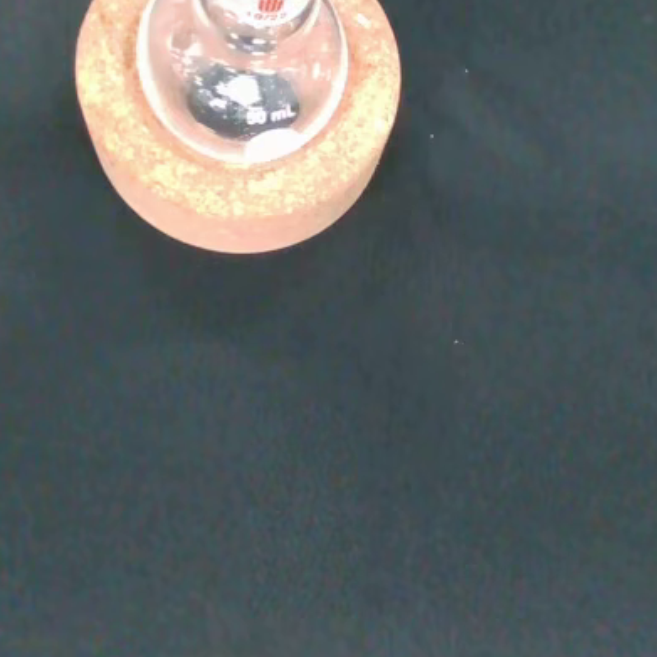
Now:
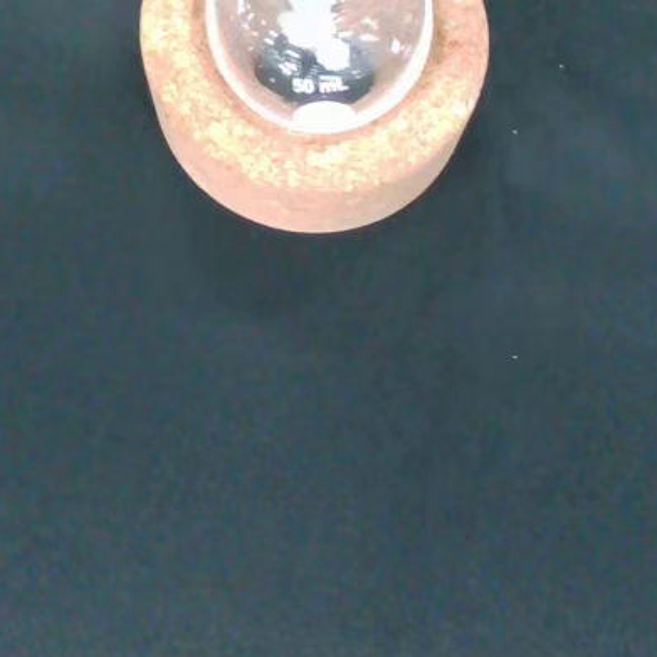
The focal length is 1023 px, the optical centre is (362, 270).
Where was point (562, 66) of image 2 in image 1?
[465, 70]
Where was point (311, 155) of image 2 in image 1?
[252, 184]
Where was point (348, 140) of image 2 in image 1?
[283, 166]
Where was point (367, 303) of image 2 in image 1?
[316, 310]
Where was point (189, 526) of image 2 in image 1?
[179, 535]
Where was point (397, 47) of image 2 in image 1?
[318, 75]
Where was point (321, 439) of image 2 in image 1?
[290, 439]
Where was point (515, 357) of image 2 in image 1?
[455, 341]
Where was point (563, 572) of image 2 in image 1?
[521, 528]
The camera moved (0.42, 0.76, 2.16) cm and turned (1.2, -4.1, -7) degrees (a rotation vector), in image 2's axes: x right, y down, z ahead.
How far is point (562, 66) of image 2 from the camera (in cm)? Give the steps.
Same point in image 1: (465, 70)
Lens distortion: small
With the camera's turn undone = (465, 70) rotated by (-1.2, 4.1, 7) degrees = (561, 109)
Shift in y = 109 − 66 = 43 px
Pixels from centre = 109 − 270 = -161 px
Depth = (focal length × move down − pixels from centre × move ahead) ÷ shift = (1023 × 0.76 − (-161) × 2.16) ÷ 43 = (777.48 − (-347.76)) ÷ 43 = 1125.24 ÷ 43 = 26.2 cm
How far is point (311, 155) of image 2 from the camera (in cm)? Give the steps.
Same point in image 1: (252, 184)
Lens distortion: small
With the camera's turn undone = (252, 184) rotated by (-1.2, 4.1, 7) degrees = (335, 198)
Shift in y = 198 − 155 = 43 px
Pixels from centre = 198 − 270 = -72 px
Depth = (focal length × move down − pixels from centre × move ahead) ÷ shift = (1023 × 0.76 − (-72) × 2.16) ÷ 43 = (777.48 − (-155.52)) ÷ 43 = 933 ÷ 43 = 21.7 cm
